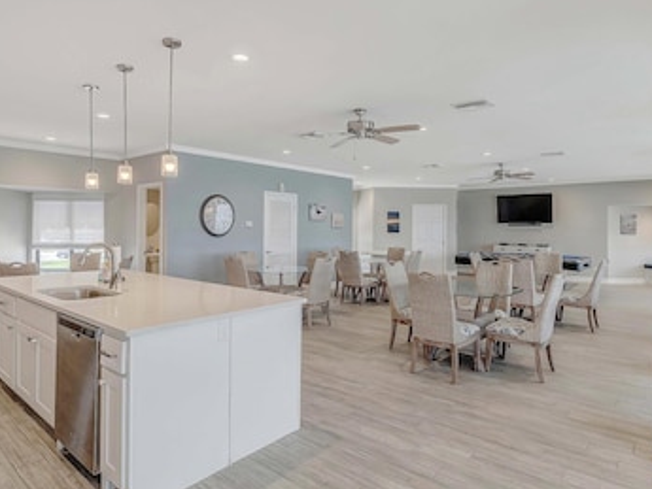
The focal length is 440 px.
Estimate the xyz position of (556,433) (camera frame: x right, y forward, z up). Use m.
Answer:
(1.59, 3.16, -1.30)

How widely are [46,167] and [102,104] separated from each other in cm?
307

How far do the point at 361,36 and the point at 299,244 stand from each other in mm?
6418

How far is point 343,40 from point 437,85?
131 centimetres

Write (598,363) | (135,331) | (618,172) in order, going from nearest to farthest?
(135,331) < (598,363) < (618,172)

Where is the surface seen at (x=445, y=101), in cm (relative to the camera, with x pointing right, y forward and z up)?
(118, 441, 145)

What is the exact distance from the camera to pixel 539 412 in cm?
352

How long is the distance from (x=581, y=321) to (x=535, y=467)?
5064mm

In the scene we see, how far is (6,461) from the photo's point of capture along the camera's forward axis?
2.62m

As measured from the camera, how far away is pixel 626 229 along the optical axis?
473 inches

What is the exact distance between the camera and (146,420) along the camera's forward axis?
7.27 feet

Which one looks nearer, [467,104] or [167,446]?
[167,446]

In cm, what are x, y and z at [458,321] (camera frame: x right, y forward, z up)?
(129, 444, -76)

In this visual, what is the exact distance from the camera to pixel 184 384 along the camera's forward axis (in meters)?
2.37

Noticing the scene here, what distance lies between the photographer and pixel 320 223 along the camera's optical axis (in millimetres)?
9646

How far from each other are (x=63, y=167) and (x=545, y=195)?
11.9 meters

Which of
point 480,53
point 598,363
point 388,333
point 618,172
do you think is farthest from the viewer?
point 618,172

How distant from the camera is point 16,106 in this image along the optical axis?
4.55 metres

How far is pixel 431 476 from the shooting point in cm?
258

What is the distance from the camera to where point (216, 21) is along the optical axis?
265cm

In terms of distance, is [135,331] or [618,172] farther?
[618,172]

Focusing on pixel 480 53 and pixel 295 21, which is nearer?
pixel 295 21

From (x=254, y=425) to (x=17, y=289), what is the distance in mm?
2095
